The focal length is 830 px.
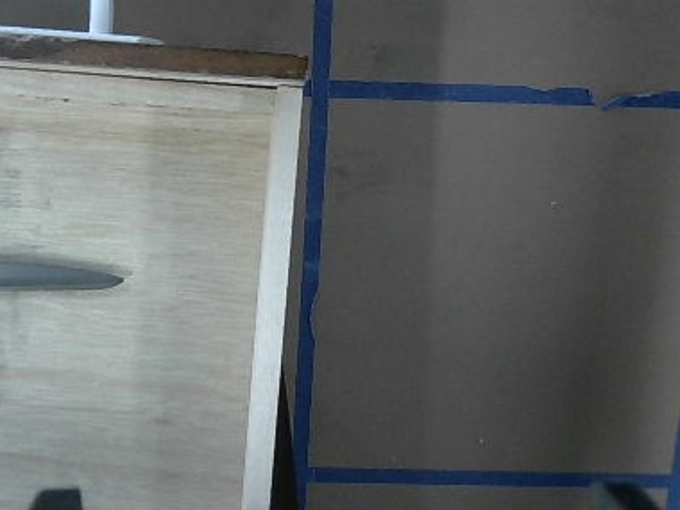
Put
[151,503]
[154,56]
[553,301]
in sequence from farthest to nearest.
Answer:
[553,301] → [151,503] → [154,56]

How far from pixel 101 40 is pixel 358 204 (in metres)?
0.219

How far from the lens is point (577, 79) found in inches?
18.46

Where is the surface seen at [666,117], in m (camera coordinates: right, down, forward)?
(0.185, -0.079, 0.480)

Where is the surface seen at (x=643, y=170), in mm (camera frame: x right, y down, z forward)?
(174, -49, 488)

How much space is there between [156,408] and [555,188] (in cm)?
26.0

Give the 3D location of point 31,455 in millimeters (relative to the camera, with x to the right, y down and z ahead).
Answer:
(-135, 88, 361)

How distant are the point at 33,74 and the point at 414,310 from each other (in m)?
0.280

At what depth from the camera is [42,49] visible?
273mm

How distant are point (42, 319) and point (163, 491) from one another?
93 millimetres

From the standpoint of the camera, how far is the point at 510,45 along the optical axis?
46.0 centimetres

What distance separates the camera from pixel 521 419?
1.721 ft

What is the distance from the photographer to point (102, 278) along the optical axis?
13.68 inches

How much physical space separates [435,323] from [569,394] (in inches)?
3.78

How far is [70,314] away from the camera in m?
0.351

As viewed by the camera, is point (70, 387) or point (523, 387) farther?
point (523, 387)

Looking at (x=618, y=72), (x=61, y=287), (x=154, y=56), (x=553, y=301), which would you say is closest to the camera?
(x=154, y=56)

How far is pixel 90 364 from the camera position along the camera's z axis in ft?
1.167

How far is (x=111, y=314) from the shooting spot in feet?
1.161

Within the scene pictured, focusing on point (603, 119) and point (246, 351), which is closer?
point (246, 351)

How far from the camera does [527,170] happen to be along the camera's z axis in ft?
1.578

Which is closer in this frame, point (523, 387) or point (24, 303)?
point (24, 303)

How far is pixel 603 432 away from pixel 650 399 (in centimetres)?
3.4
